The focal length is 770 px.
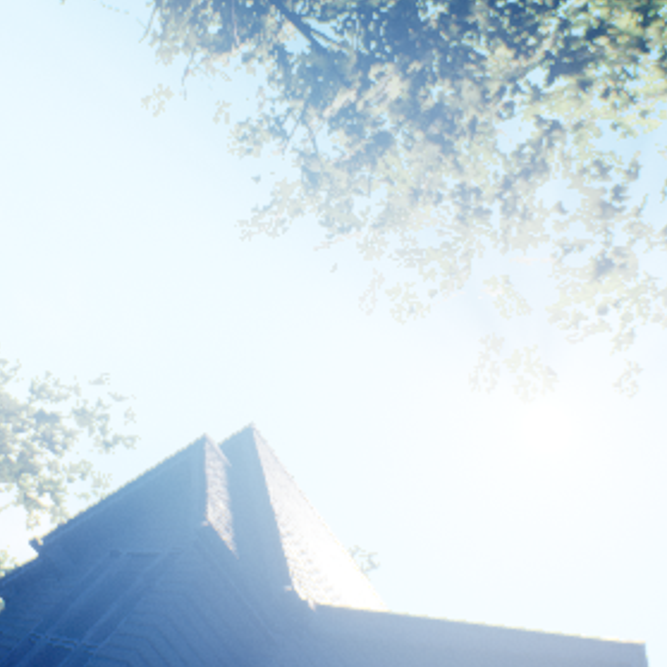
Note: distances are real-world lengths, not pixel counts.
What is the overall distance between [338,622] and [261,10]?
850 cm

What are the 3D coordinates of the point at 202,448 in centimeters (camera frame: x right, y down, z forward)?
(-204, 173, 1146)

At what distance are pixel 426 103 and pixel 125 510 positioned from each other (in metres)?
7.91

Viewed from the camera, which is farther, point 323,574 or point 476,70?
point 476,70

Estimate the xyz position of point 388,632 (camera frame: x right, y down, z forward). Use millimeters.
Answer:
(626, 3703, 9681)

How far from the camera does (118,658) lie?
8498 millimetres

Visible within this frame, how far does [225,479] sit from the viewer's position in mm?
11282

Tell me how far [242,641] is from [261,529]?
2043 millimetres

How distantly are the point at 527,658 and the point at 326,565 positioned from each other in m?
3.29

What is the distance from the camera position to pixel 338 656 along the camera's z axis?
9586 mm

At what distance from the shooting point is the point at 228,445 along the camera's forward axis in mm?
15624

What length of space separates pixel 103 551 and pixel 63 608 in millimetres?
1117

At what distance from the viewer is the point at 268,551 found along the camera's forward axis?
10444 mm

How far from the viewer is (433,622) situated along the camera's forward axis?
10.1 metres

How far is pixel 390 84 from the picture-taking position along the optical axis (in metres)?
7.18

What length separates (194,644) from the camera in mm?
8916

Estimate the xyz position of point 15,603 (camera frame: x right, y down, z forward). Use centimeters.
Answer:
(-698, 588, 1616)

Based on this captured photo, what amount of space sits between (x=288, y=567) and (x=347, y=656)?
4.41 ft

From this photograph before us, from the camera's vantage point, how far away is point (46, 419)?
98.6 ft
